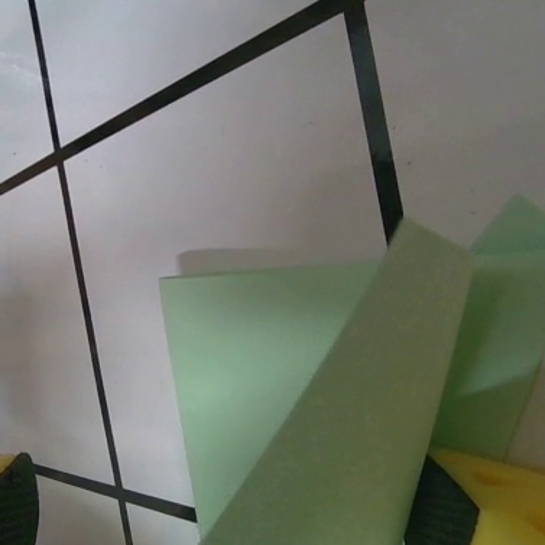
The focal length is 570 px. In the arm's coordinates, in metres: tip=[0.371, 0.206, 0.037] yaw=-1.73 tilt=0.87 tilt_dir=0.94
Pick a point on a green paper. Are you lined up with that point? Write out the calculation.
Green paper: at (308, 535)
Where the gripper would land if it went straight down: (316, 435)
Error right in the image ≈ 0.018 m
Error up in the image ≈ -0.002 m
Image right, in the arm's axes = (cos(yaw), sin(yaw)) = (cos(-1.73), sin(-1.73)) = (-0.159, -0.987)
Image up, in the arm's axes = (-sin(yaw), cos(yaw)) = (0.987, -0.159)
Move = error right × image right + error up × image up = 0.018 × (-0.159, -0.987) + (-0.002) × (0.987, -0.159) = (-0.005, -0.017) m
New position = tip + move = (0.371, 0.206) + (-0.005, -0.017) = (0.366, 0.189) m
Length of the move = √((-0.005)² + (-0.017)²) = 0.018 m
Lined up (within 0.02 m)? 0.018 < 0.02, so yes
